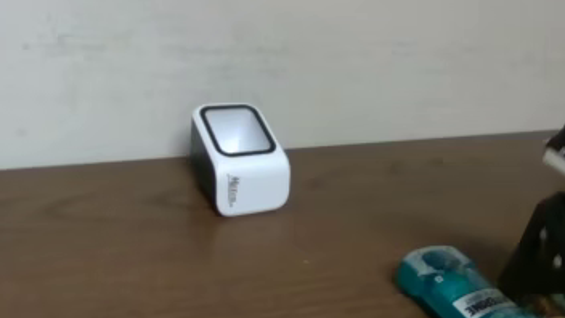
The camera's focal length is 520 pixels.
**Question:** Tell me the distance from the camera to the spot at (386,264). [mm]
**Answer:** 529 millimeters

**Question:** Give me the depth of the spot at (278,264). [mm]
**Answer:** 507 millimeters

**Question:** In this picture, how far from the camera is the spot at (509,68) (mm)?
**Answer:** 883 millimeters

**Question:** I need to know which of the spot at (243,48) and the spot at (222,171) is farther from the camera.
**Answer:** the spot at (243,48)

